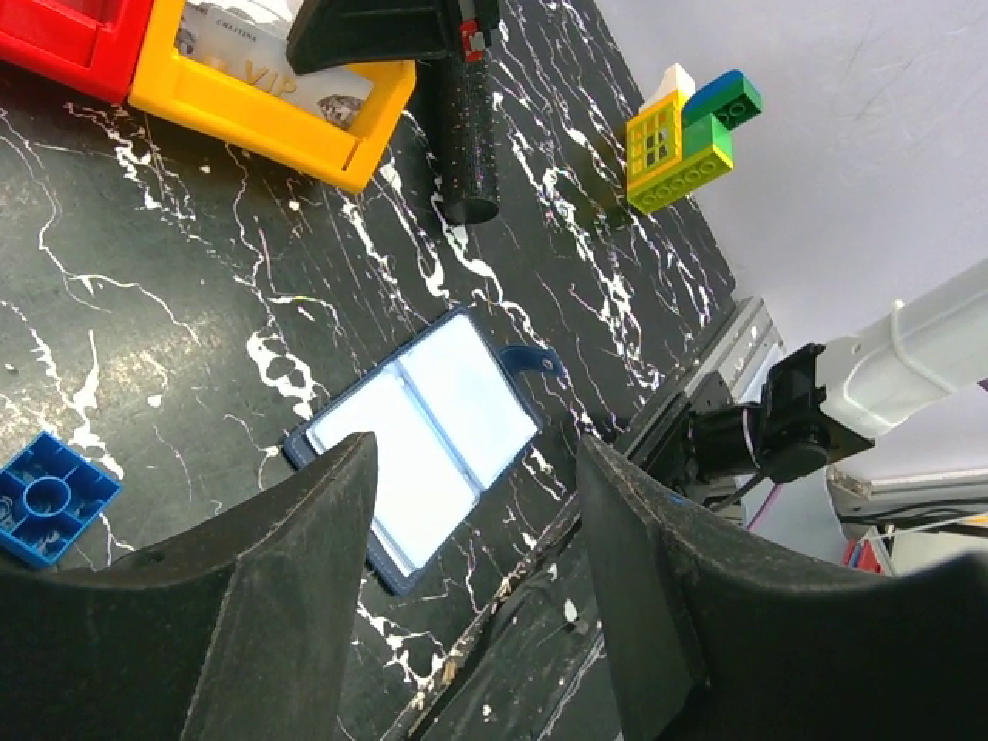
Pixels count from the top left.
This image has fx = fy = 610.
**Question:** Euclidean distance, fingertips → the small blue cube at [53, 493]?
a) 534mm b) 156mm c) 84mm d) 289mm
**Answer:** b

